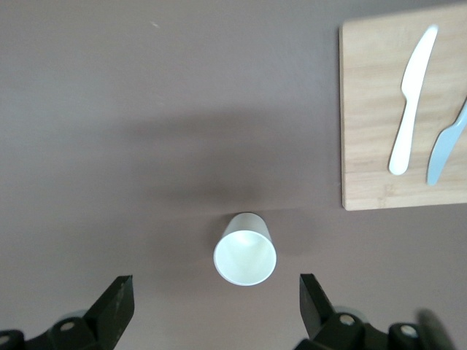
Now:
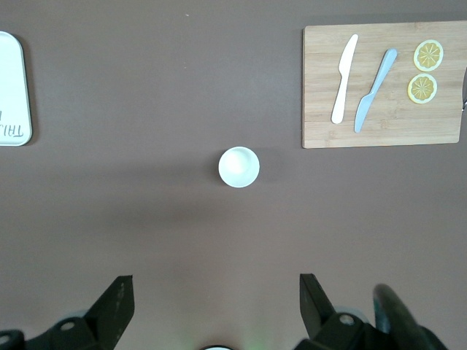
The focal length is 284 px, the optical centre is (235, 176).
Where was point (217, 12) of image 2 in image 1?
[199, 16]
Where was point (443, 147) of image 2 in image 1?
out of view
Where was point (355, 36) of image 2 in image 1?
[432, 29]
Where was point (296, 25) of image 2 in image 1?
[328, 21]
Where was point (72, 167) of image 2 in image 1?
[34, 242]
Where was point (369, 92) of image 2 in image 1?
[454, 123]
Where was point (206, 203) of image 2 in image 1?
[208, 283]
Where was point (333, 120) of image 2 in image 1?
[392, 170]
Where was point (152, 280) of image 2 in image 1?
out of view
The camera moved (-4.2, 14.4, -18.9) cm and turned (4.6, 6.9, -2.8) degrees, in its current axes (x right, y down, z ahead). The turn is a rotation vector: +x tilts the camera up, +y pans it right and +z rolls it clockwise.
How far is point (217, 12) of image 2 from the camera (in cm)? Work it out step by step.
Same point in image 1: (199, 16)
Lens distortion: small
With the camera's turn undone = (199, 16) rotated by (-4.6, -6.9, 2.8) degrees = (173, 40)
Disparity in x = 173 - 217 = -44 px
Pixels from centre = 173 - 235 = -62 px
Depth = (focal length * move right - pixels from centre * move ahead) / disparity = (284 * (-4.2) - (-62) * (-18.9)) / (-44) = (-1192.8 - 1171.8) / (-44) = -2364.6 / (-44) = 53.7 cm
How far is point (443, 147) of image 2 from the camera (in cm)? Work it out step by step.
Same point in image 1: out of view, so can't triangulate
Depth ≈ 60.3 cm
